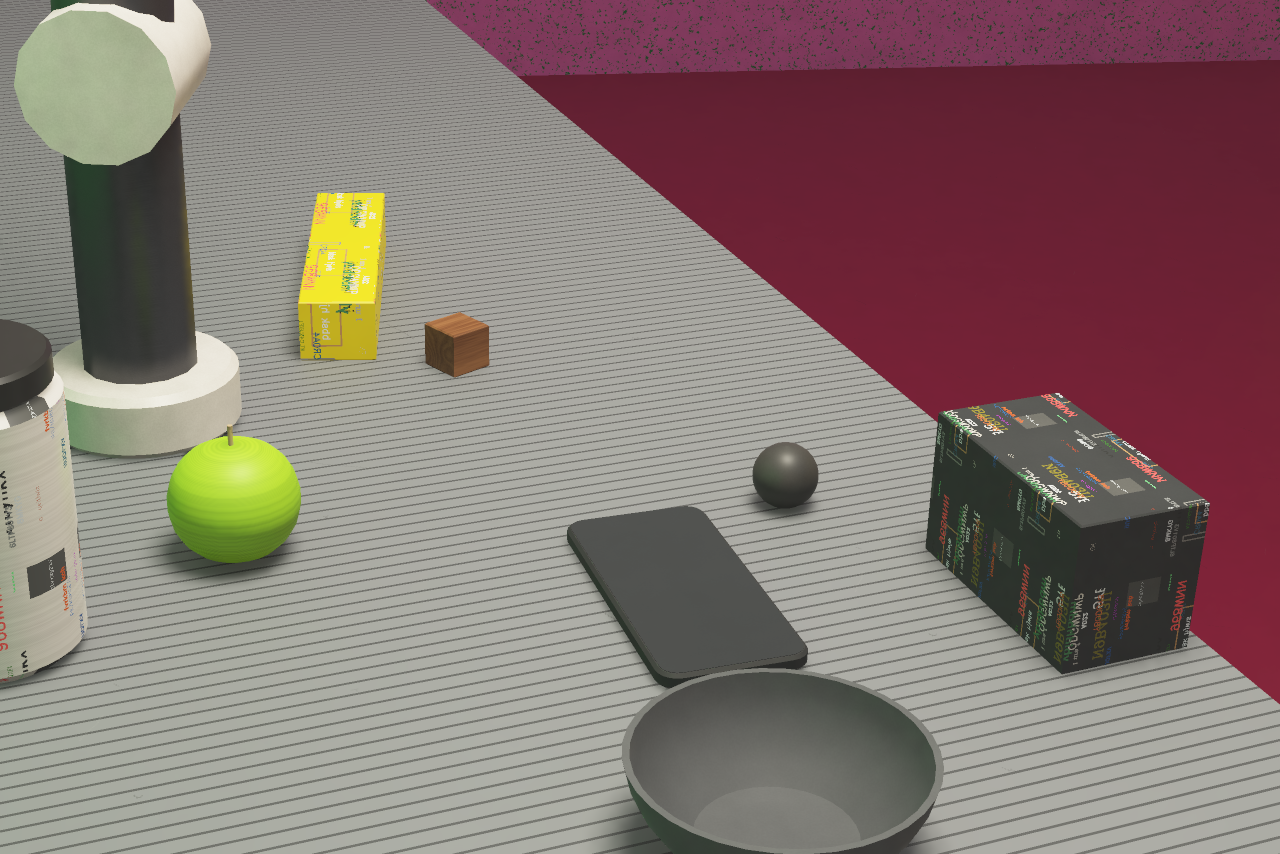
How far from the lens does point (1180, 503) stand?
0.926 m

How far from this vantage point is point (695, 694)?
84.6cm

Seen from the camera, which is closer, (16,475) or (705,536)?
(16,475)

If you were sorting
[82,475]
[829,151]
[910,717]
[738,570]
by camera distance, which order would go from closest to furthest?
[910,717]
[738,570]
[82,475]
[829,151]

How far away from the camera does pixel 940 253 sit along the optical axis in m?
3.660

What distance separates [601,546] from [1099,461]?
240 millimetres

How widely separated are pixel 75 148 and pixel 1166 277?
2812 millimetres

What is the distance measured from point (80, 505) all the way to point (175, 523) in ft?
0.305

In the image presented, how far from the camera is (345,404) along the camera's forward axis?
117.2 cm

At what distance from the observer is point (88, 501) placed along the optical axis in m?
1.061

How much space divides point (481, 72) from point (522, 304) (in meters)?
0.511

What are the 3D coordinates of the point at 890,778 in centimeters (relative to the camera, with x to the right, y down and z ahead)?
(9.9, 13.9, 82.9)

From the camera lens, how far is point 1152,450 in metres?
2.977

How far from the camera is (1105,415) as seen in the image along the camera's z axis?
121.19 inches

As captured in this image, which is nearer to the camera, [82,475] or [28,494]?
[28,494]

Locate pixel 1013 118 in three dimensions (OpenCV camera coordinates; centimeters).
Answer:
(78.1, -64.5, 438.4)

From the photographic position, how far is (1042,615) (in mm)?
945
